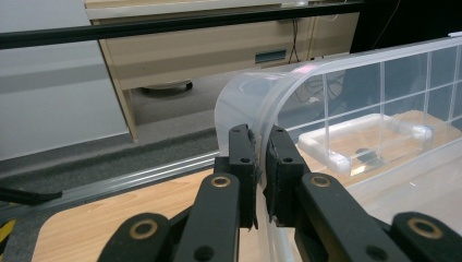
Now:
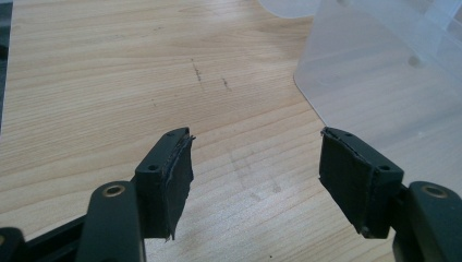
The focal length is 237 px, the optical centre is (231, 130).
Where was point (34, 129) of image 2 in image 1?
out of view
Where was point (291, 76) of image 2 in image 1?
out of view
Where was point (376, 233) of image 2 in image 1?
on the gripper
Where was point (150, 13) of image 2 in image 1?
out of view
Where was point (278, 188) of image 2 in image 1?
out of view
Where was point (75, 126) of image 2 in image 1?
out of view
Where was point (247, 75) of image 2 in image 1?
out of view
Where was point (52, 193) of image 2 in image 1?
out of view
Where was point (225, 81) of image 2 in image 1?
out of view
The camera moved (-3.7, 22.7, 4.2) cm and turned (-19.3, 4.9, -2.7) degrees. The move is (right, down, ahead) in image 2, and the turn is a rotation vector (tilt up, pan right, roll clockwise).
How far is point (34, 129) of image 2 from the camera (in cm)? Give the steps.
Match in image 1: out of view, so can't triangulate
Depth ≈ 16.9 cm
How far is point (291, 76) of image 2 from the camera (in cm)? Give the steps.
Match in image 1: out of view, so can't triangulate
Depth ≈ 22.3 cm
